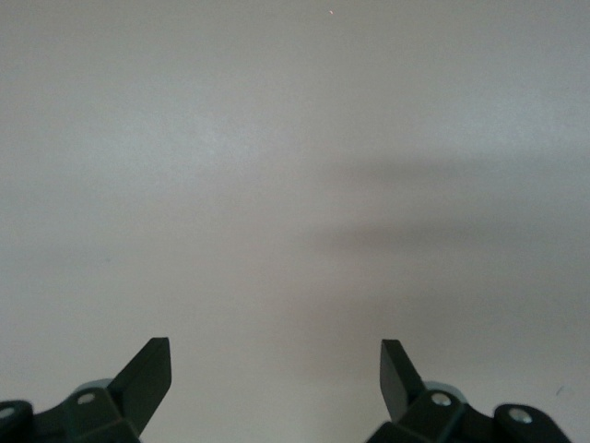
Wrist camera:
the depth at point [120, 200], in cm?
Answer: 53.3 centimeters
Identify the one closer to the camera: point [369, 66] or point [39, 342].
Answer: point [369, 66]
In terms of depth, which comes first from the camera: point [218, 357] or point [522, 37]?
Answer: point [522, 37]
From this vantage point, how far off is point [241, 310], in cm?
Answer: 56.1 centimeters
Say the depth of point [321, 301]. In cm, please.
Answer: 55.3 centimeters
